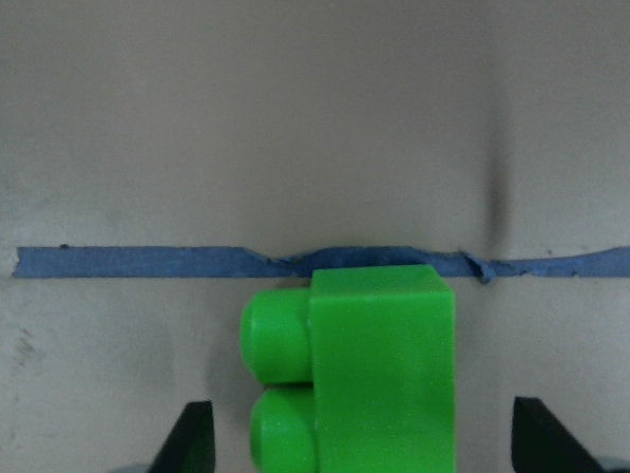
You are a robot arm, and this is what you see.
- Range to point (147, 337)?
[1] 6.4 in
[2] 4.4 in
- 1
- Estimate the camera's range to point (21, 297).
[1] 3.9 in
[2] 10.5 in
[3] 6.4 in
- 3
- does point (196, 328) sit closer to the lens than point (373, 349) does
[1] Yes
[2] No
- 2
